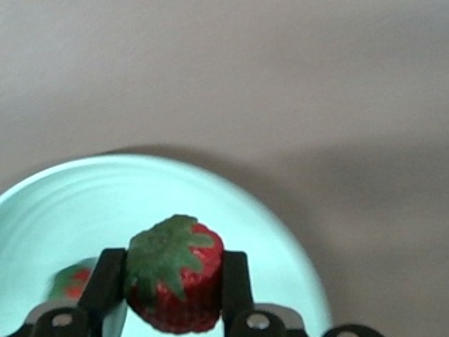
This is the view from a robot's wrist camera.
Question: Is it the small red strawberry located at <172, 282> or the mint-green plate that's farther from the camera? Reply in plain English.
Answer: Measured from the camera, the farther of the small red strawberry located at <172, 282> and the mint-green plate is the mint-green plate.

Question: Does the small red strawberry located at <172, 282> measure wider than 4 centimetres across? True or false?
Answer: False

